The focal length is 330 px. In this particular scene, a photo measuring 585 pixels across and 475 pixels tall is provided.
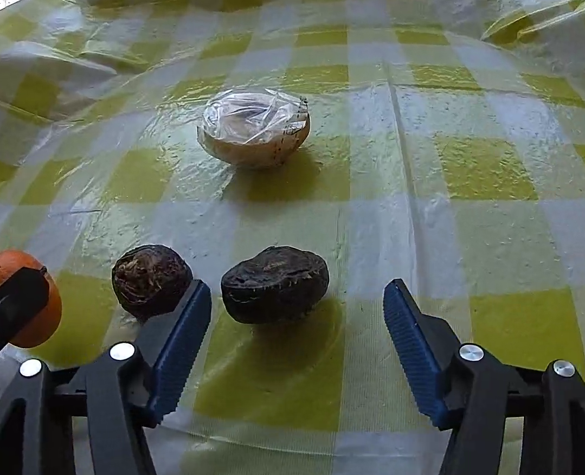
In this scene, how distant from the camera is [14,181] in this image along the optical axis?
25.3cm

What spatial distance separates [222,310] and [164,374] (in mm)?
71

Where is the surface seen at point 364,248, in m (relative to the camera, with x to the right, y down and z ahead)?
(0.033, 0.005, 0.154)

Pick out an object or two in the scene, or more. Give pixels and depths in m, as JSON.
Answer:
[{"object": "dark wrinkled fruit", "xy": [275, 284], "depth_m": 0.114}]

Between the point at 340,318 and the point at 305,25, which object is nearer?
the point at 340,318

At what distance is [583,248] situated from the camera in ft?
0.42

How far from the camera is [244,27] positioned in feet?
1.18

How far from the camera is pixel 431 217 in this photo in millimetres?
158

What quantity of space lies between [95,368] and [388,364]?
0.10m

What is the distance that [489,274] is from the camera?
0.438 ft

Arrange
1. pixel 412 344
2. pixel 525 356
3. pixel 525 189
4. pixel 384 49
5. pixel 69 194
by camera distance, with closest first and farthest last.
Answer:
1. pixel 412 344
2. pixel 525 356
3. pixel 525 189
4. pixel 69 194
5. pixel 384 49

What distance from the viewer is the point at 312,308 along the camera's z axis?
0.14 m

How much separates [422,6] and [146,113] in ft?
1.13

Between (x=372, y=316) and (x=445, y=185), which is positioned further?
(x=445, y=185)

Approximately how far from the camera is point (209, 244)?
17.0 centimetres

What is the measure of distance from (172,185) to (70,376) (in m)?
0.15

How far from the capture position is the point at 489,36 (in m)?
0.28

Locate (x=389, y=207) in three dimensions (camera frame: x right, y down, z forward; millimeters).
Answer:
(49, -15, 166)
